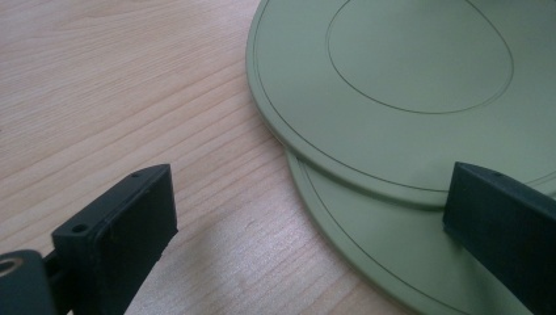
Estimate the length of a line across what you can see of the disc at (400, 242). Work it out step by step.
True size ≈ 2.7 cm
Edges: (373, 281), (424, 211)
Size in the image = sqrt((424 - 373)^2 + (281 - 211)^2) = 87 px
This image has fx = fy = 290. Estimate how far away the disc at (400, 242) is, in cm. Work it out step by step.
Depth = focal length * true size / size in the image = 290 * 2.7 / 87 = 9.0 cm
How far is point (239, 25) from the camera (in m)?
0.178
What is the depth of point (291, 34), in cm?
14.2
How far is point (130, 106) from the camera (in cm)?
14.8
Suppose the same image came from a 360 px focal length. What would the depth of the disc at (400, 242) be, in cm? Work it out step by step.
Depth = focal length * true size / size in the image = 360 * 2.7 / 87 = 11.2 cm
